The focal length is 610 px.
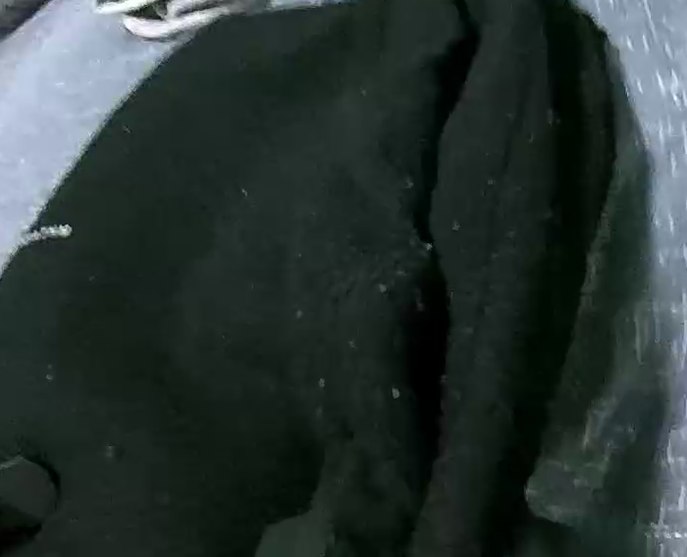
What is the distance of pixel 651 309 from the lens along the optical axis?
14.9 cm

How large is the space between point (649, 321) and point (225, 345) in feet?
0.378

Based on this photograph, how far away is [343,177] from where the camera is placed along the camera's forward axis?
0.581 ft

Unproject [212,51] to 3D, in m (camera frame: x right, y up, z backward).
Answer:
(-0.064, 0.107, -0.268)

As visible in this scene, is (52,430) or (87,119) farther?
(87,119)

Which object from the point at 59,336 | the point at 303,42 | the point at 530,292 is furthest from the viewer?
the point at 303,42

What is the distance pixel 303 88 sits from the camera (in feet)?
0.739

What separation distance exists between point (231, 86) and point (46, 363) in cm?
13.4

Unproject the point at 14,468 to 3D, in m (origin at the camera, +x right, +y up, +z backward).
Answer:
(-0.088, -0.047, -0.136)

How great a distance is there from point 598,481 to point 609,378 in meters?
0.028

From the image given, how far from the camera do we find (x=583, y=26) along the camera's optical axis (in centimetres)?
19.9

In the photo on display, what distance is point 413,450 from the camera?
109mm

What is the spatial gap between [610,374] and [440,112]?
0.091m

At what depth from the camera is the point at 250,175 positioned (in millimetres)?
202

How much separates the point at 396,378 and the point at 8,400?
0.397ft

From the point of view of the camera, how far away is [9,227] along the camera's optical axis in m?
0.420

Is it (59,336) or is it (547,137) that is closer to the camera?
(547,137)

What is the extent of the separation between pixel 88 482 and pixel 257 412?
0.049m

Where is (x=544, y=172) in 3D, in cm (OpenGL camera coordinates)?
(4.8, 2.6, -13.9)

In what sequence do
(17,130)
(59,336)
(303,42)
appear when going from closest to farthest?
(59,336), (303,42), (17,130)

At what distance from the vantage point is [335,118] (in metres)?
0.201

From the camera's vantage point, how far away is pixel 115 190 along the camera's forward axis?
218 mm

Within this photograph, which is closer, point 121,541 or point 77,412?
point 121,541
